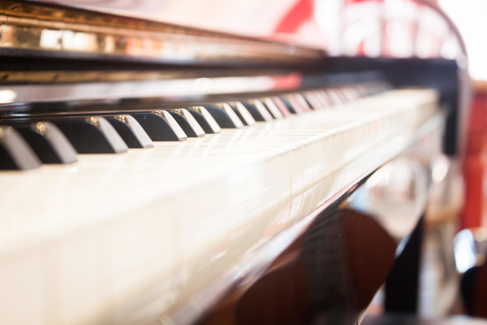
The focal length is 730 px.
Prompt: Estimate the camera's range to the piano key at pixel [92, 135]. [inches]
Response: 13.8 in.

